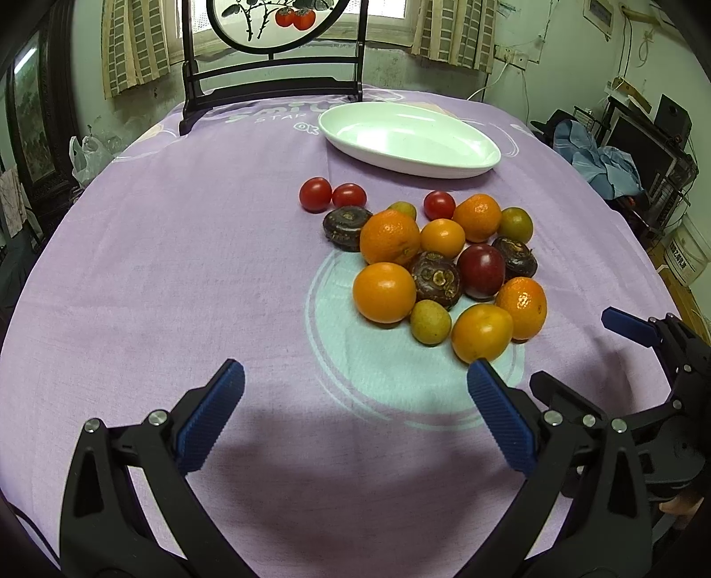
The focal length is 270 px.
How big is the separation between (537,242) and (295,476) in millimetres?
293

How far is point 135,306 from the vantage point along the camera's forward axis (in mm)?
161

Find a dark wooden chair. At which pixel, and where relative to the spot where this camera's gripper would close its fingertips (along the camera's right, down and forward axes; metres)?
(271,85), offset (-0.164, -0.421, 0.285)

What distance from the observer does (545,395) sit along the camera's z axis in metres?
0.111

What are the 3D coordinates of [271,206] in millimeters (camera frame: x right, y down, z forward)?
(-78, -71, 240)

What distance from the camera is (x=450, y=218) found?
0.774ft

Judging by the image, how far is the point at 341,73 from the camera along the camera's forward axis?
872 mm

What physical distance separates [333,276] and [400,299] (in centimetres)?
5.9

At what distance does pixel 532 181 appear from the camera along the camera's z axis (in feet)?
1.054

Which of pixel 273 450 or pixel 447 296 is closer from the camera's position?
pixel 273 450

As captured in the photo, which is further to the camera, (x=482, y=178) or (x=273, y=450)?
(x=482, y=178)

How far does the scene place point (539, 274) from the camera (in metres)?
0.212

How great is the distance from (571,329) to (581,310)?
33 millimetres

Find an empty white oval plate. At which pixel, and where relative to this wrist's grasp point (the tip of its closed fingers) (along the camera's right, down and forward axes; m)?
[409, 138], offset (0.080, -0.248, 0.229)

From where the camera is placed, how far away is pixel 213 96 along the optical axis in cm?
40.3

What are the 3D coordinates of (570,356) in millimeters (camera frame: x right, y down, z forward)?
(170, 59, 160)

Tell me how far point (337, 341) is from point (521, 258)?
0.158 m

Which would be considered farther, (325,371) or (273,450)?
(325,371)

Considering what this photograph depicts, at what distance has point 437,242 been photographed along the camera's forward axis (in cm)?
19.6
